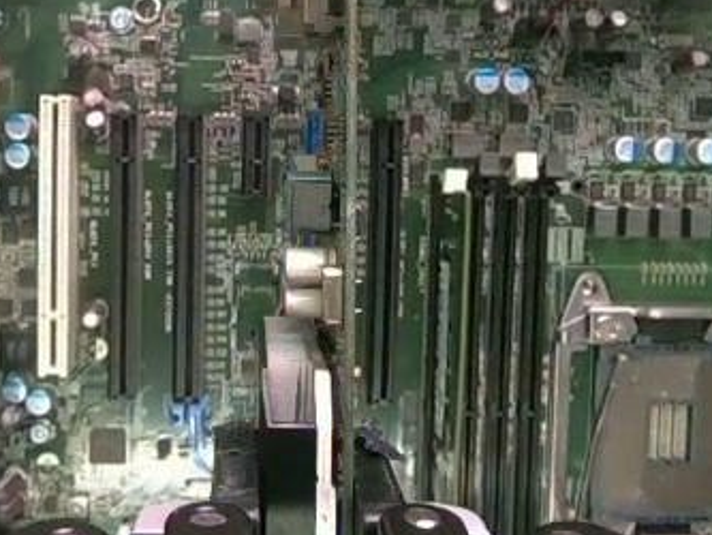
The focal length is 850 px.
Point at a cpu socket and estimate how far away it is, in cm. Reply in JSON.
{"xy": [668, 424], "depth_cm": 27.3}
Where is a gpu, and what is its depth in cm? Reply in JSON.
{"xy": [293, 407], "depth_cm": 13.6}
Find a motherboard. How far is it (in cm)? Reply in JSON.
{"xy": [223, 73], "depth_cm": 26.7}
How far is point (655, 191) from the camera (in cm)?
27.0
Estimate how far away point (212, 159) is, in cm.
26.8
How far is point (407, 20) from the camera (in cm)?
26.7
